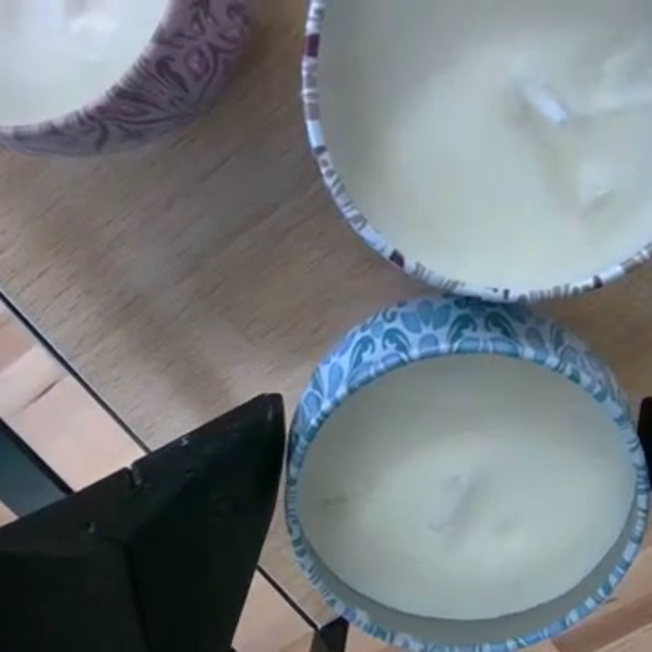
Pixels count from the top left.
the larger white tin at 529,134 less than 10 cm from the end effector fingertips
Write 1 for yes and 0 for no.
1
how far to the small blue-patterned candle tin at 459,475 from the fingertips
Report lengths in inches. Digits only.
0.6
